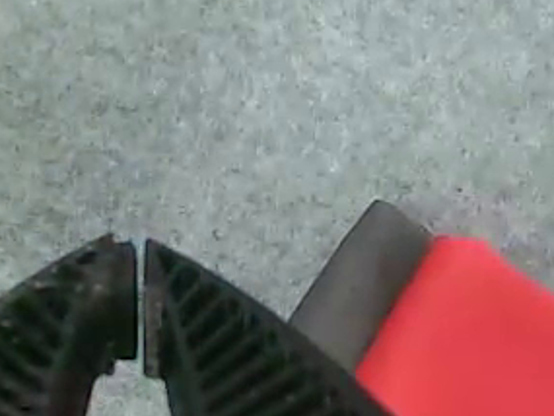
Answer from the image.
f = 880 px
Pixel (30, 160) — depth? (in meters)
0.303

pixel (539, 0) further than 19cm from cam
Yes

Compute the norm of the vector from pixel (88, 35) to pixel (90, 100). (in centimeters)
2.4

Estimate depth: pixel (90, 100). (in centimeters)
31.2

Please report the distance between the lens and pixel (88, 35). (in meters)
0.313

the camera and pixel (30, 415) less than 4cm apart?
No

